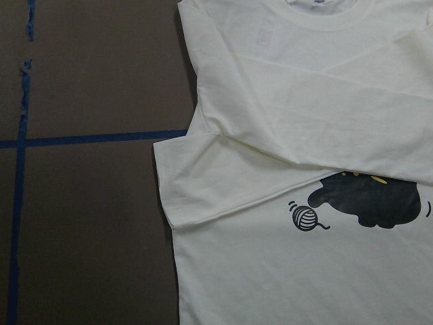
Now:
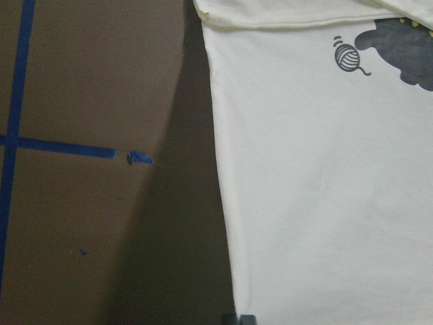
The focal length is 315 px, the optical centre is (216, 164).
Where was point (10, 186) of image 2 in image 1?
out of view
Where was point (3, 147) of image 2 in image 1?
out of view
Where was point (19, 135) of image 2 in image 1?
out of view
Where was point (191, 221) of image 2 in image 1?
out of view
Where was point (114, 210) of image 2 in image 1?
out of view
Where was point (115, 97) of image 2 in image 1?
out of view
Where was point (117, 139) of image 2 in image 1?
out of view
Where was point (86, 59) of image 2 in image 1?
out of view
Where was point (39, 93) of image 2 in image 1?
out of view
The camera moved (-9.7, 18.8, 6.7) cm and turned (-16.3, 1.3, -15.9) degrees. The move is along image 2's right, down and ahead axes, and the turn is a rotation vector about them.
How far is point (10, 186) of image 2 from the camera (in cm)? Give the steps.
In image 1: out of view, so can't triangulate
Depth by eye ≈ 27.4 cm
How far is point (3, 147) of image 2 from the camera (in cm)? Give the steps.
In image 1: out of view, so can't triangulate
Depth by eye ≈ 27.2 cm
